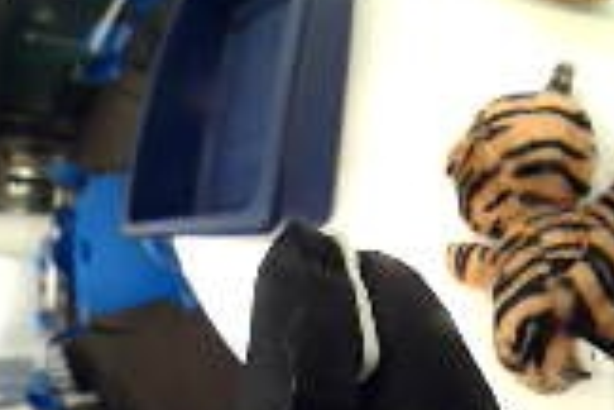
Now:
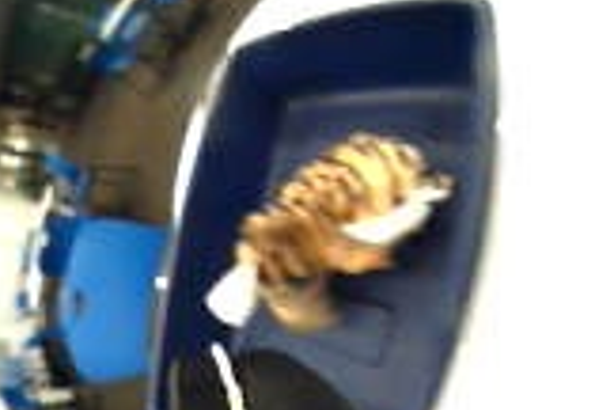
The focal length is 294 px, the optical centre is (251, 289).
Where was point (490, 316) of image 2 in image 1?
[386, 49]
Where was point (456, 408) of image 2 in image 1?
[386, 125]
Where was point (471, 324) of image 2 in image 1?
[373, 61]
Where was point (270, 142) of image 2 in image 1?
[216, 34]
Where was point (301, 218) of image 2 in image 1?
moved
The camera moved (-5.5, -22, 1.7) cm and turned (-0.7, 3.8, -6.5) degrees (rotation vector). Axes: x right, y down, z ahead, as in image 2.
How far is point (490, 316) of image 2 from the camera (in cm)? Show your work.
Same point in image 1: (386, 49)
Lens distortion: too large to triangulate
Estimated depth ≈ 18.5 cm
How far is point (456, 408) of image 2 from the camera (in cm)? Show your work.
Same point in image 1: (386, 125)
Lens distortion: too large to triangulate
Estimated depth ≈ 19.6 cm
